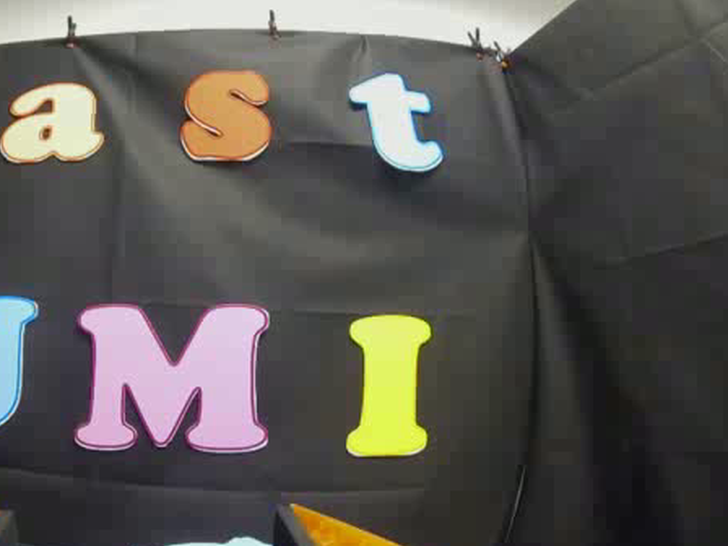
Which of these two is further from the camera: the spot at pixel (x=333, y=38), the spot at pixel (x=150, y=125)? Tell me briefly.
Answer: That would be the spot at pixel (x=333, y=38).
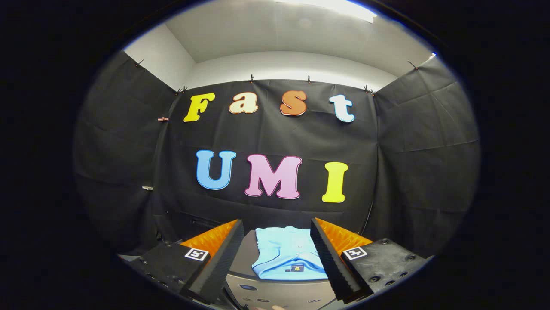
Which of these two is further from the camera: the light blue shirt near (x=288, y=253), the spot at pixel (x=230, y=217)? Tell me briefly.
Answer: That would be the spot at pixel (x=230, y=217).
